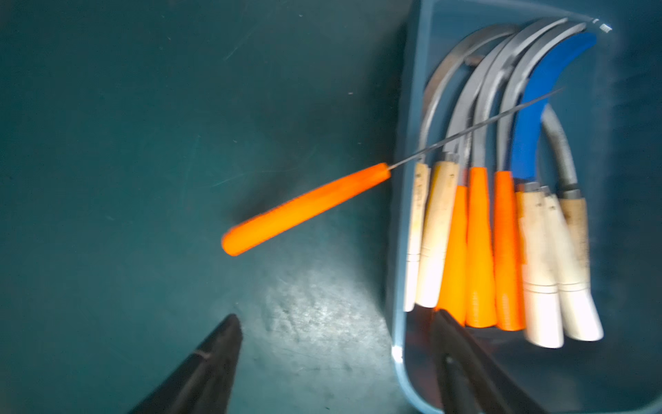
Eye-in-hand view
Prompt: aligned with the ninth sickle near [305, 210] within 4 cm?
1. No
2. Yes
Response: 2. Yes

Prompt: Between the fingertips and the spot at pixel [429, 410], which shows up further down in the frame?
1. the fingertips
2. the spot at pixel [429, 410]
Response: 2. the spot at pixel [429, 410]

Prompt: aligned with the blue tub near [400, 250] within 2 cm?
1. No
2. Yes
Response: 1. No

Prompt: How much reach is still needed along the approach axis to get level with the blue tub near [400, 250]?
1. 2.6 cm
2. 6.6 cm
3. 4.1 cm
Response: 2. 6.6 cm

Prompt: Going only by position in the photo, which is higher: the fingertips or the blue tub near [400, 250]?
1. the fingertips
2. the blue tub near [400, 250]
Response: 2. the blue tub near [400, 250]

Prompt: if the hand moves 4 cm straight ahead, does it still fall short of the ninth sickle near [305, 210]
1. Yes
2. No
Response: 1. Yes

